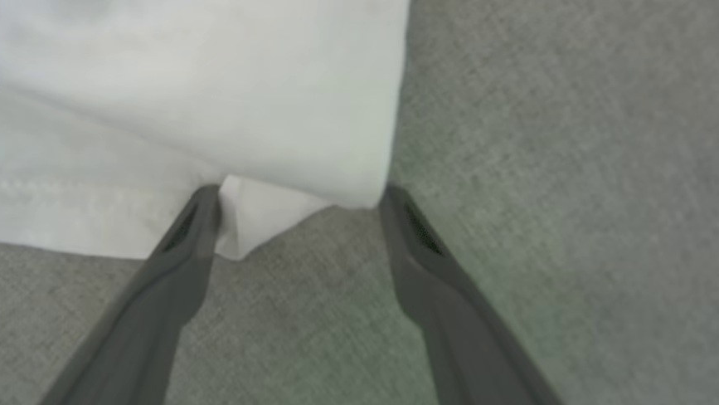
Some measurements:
Work out how far the surface at (173, 31) is from the camera's viewpoint. -> Roughly 7.6 centimeters.
Answer this for the image: the surface at (440, 93) closer to the camera than the surface at (58, 61)? -> No.
So which is further, the surface at (347, 1) or the surface at (386, 340)? -> The surface at (386, 340).
Give me the range from the camera to the surface at (671, 43). -> Roughly 11.0 centimeters.
What is the direct line distance between the surface at (671, 43) and the surface at (173, 31)? -> Roughly 12.1 centimeters.
Quick one: depth of the surface at (72, 149)? -> Roughly 7.7 centimeters.
